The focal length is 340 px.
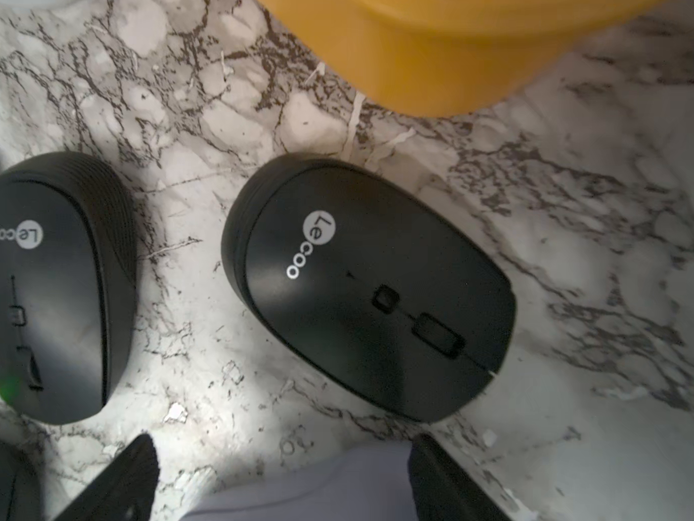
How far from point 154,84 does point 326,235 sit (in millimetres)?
100

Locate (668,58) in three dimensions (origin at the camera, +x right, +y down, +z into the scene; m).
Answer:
(0.101, -0.060, 0.131)

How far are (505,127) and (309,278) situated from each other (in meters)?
0.09

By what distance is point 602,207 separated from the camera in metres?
0.13

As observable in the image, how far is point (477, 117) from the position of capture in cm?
12.9

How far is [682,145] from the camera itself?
5.09 inches

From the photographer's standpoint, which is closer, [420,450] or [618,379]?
[420,450]

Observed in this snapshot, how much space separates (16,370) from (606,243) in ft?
0.68

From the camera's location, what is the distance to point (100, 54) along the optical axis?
0.13 metres

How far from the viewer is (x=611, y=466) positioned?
0.12 metres

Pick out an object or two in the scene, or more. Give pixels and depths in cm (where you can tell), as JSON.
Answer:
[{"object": "yellow box", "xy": [443, 40]}, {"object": "lilac mouse", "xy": [301, 518]}, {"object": "black mouse", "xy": [369, 291], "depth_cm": 9.8}, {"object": "marble table", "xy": [627, 471], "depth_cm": 12.3}]

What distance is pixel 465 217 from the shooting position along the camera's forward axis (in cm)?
12.7

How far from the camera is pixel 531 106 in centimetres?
13.0

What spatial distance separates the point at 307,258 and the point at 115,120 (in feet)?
0.34

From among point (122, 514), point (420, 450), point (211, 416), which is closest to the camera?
point (122, 514)

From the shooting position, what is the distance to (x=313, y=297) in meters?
0.10

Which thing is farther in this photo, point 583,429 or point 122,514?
point 583,429

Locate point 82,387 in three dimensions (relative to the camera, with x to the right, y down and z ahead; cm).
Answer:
(-9.4, 4.2, 10.6)
